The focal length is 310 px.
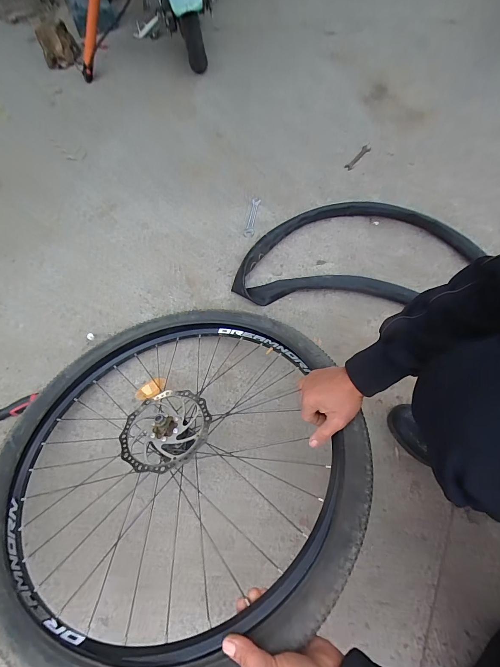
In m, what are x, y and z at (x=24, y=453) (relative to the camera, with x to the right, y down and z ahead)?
(-0.403, 0.216, 0.536)

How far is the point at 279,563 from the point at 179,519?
198mm

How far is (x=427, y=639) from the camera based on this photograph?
46.7cm

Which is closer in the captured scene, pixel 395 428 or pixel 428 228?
pixel 395 428

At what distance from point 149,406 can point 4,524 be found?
0.268 m

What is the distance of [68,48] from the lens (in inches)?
51.55

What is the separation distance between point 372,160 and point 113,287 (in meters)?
0.853

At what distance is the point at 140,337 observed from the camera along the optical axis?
0.708m

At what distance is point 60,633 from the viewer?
34.2 cm

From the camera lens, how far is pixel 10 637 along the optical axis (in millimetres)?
334

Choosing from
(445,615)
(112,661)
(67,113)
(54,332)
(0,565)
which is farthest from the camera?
(67,113)

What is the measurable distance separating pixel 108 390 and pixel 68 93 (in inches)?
47.49

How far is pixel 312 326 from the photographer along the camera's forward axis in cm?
75.3

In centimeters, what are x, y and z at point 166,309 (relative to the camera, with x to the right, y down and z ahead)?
(-21.2, -5.7, 79.5)

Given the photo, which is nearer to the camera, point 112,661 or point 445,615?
point 112,661

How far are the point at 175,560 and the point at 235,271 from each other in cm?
65.2

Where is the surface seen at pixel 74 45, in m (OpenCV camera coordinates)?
(-0.697, -1.127, 1.331)

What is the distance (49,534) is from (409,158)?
1.337 metres

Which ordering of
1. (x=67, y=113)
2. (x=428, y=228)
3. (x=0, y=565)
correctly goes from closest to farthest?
(x=0, y=565), (x=428, y=228), (x=67, y=113)

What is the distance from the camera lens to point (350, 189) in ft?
3.234

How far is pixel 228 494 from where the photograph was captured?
57.9cm

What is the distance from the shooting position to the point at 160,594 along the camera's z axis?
0.498m
